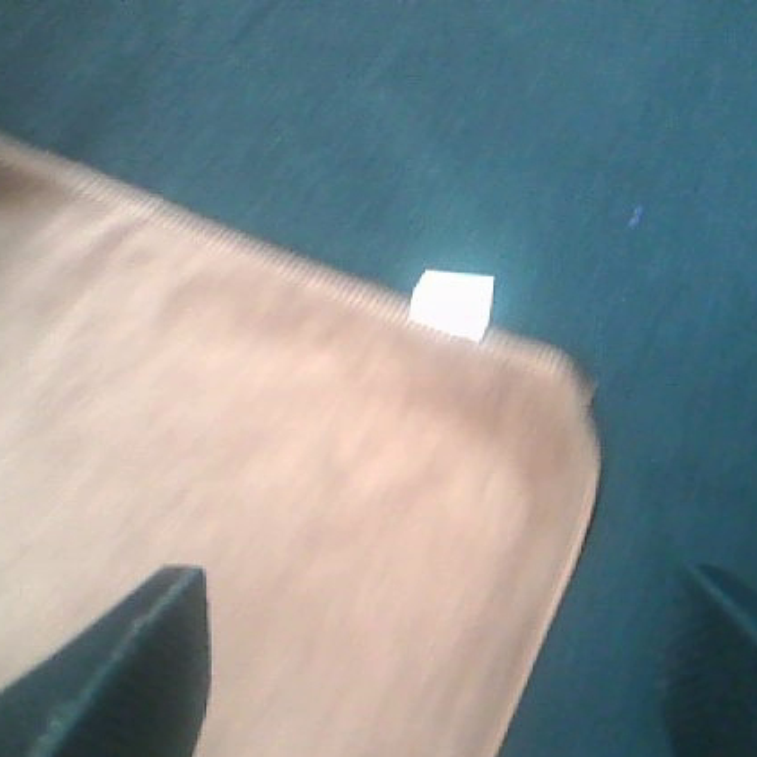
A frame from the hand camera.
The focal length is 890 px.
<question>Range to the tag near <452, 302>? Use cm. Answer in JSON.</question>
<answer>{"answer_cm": 32.2}</answer>
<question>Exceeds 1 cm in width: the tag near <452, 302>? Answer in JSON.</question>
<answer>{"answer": true}</answer>
